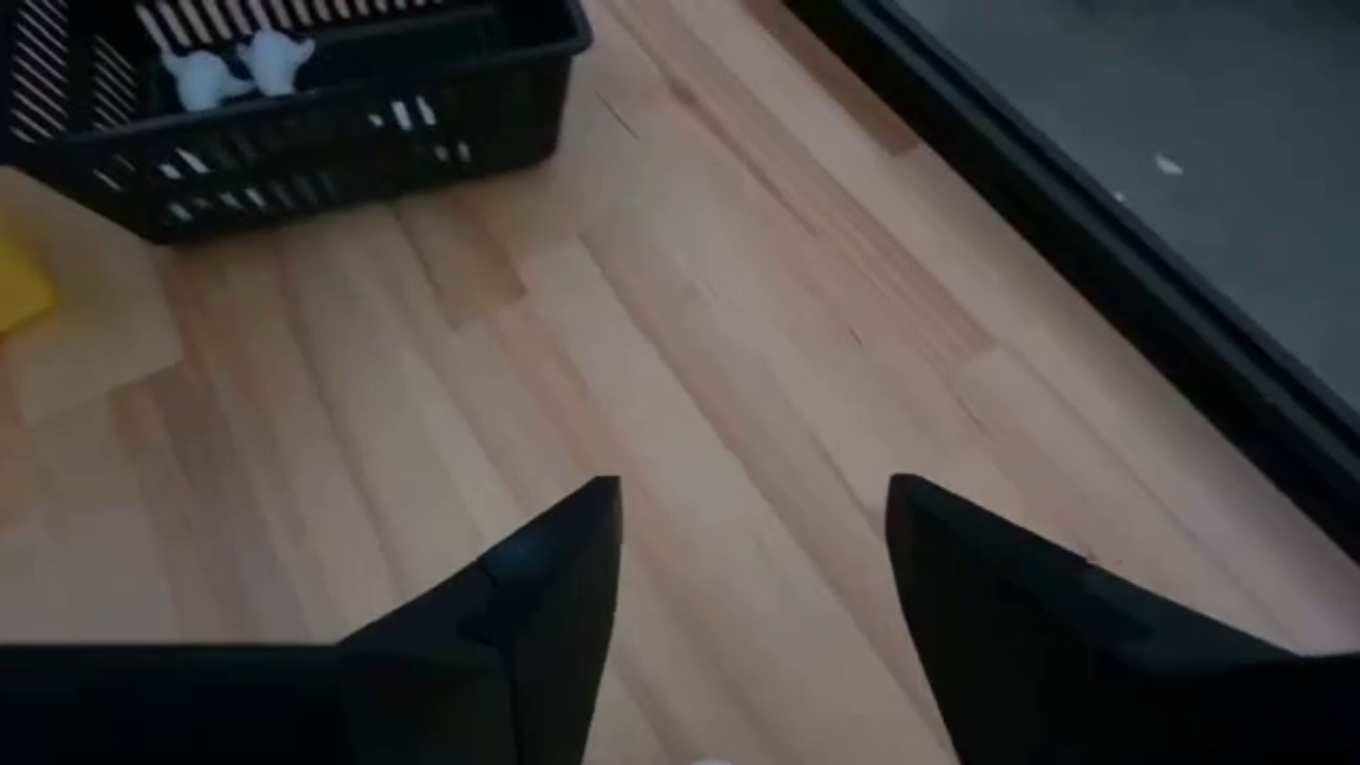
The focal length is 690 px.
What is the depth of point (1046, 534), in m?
0.19
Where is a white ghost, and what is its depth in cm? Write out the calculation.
Position in the image: (270, 56)
Edge pixels: (238, 54), (296, 69)
Size in the image = sqrt((296 - 238)**2 + (69 - 54)**2) = 60 px
Actual size ~ 2.1 cm
Distance from the camera = focal length * actual size / size in the image = 690 * 2.1 / 60 = 24.1 cm
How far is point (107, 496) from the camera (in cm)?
18.2
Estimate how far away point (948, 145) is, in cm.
25.0
